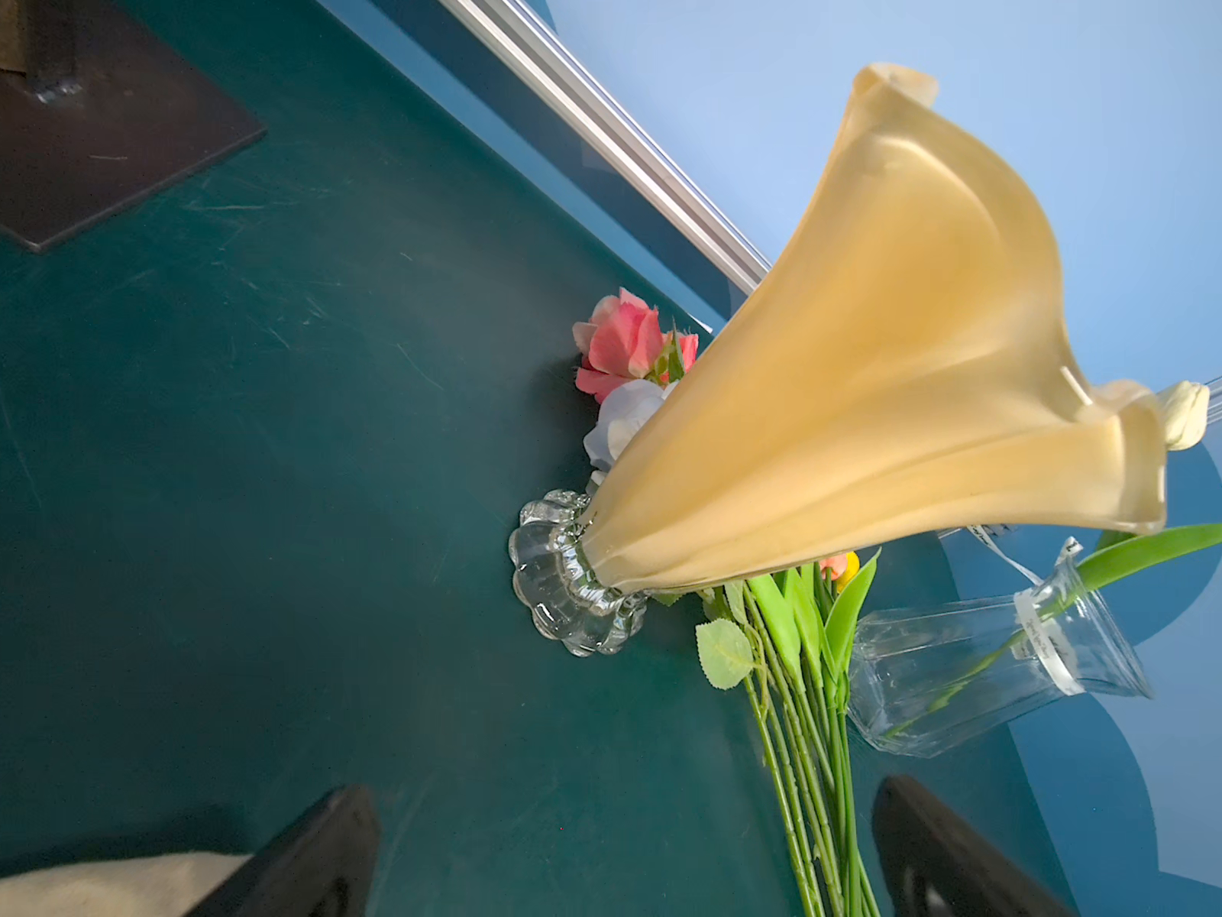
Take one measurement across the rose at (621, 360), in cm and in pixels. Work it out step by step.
Actual size: about 6.6 cm
Edges: (596, 399), (655, 310)
Apparent size = sqrt((655 - 596)^2 + (399 - 310)^2) = 107 px
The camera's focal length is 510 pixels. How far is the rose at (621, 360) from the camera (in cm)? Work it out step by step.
Depth = focal length * actual size / apparent size = 510 * 6.6 / 107 = 31.5 cm
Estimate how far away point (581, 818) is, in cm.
22.6
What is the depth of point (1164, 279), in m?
0.545
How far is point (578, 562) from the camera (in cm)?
24.8
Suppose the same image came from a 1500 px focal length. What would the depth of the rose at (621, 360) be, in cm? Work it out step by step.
Depth = focal length * actual size / apparent size = 1500 * 6.6 / 107 = 92.5 cm
